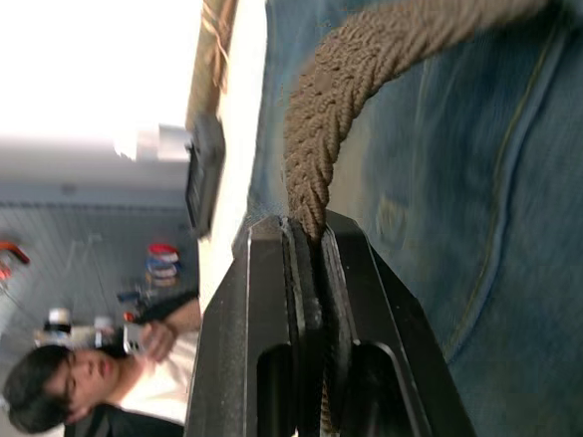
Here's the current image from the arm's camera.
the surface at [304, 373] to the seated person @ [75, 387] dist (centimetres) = 115.2
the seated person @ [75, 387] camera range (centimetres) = 98.1
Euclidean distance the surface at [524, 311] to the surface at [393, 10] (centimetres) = 8.1
